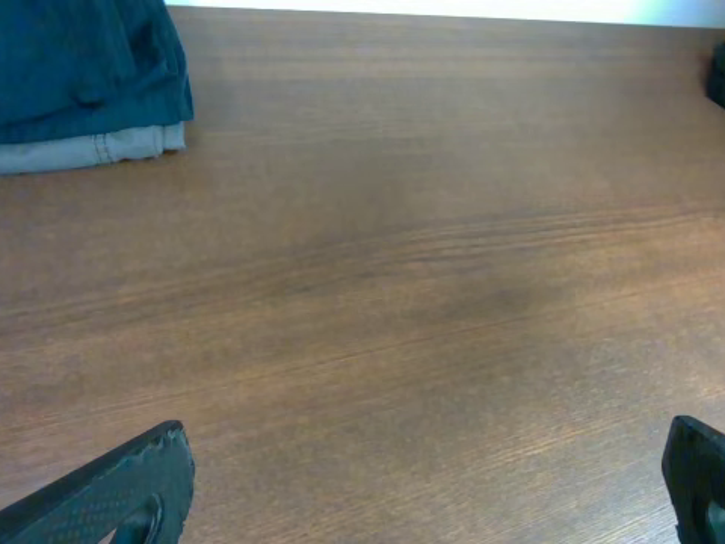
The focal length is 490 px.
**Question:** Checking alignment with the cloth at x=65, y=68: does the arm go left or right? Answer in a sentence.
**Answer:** With respect to the fingers, the cloth at x=65, y=68 is located on the left.

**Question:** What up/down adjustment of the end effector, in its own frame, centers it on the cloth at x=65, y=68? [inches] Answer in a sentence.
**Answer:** The gripper's vertical error to the cloth at x=65, y=68, expressed in its own frame, is 1.9 in up.

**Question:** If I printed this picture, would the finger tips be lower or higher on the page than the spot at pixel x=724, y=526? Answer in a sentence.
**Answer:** The finger tips are higher in the picture.

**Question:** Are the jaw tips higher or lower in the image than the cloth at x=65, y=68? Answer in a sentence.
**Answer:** The jaw tips are lower in the image.

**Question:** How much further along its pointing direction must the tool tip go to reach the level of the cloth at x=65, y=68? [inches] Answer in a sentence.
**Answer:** The gripper's remaining advance to be level with the cloth at x=65, y=68 is 13.4 in.

